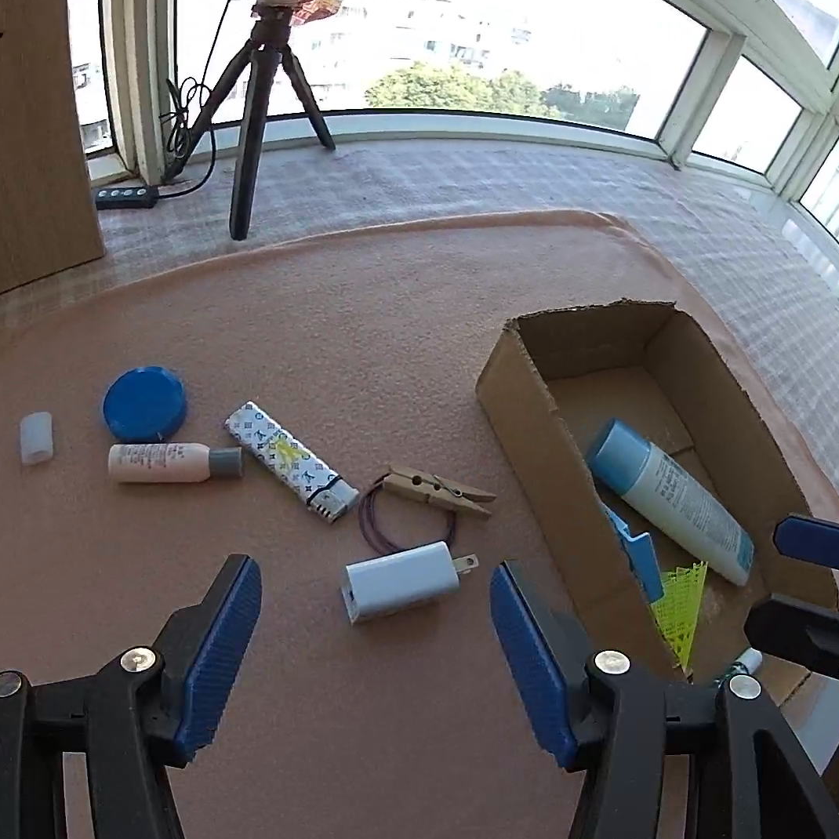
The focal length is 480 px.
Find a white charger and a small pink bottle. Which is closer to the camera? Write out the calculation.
White charger: at (401, 582), depth ≈ 19.9 cm
Small pink bottle: at (170, 464), depth ≈ 22.7 cm
Comparison: 19.9 < 22.7
Closer: white charger
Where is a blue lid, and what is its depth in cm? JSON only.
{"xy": [144, 405], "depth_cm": 24.9}
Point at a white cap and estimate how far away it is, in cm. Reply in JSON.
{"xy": [37, 438], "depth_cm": 22.9}
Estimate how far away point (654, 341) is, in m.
0.323
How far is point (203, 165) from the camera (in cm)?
41.3
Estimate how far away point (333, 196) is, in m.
0.407
